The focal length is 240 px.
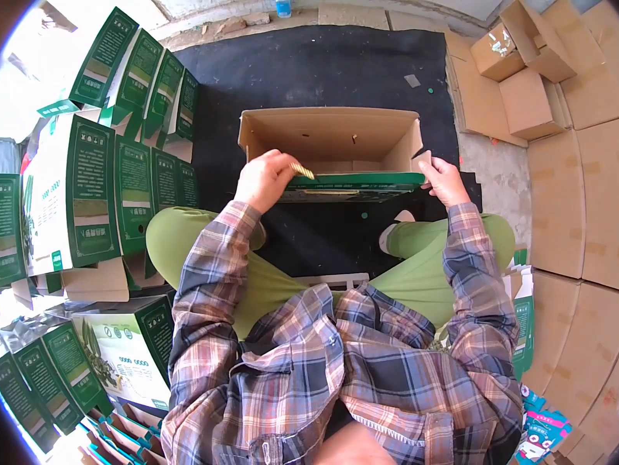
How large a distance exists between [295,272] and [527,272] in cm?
91.6

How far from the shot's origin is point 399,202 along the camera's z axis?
2.441 ft

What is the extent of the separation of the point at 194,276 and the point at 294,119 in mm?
350

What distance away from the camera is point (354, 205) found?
2.455ft

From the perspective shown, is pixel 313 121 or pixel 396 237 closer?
pixel 313 121

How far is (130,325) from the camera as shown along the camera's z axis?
1.160 ft

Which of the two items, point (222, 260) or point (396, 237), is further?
point (396, 237)

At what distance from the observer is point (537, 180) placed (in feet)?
2.128

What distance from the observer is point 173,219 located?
34.5 centimetres

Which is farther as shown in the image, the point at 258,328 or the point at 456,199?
the point at 258,328

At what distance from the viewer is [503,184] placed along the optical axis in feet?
2.347

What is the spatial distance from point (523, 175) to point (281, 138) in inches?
40.37

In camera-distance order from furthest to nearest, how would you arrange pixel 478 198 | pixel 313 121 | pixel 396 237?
pixel 478 198
pixel 396 237
pixel 313 121

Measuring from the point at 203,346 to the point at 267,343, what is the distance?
0.142 metres

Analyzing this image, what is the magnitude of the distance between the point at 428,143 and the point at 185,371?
922 millimetres

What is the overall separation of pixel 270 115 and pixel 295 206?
1.189 ft

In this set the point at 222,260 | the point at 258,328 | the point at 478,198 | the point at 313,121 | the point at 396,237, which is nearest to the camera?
the point at 222,260

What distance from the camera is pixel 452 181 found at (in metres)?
0.343

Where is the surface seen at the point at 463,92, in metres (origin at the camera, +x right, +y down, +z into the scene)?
(0.571, -0.531, 0.638)

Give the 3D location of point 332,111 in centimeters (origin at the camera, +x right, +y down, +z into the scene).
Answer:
(4.4, -24.5, 43.7)

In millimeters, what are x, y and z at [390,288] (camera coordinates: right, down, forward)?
(156, 109, 432)

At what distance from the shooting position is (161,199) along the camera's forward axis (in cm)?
53.2

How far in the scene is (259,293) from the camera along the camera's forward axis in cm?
41.9
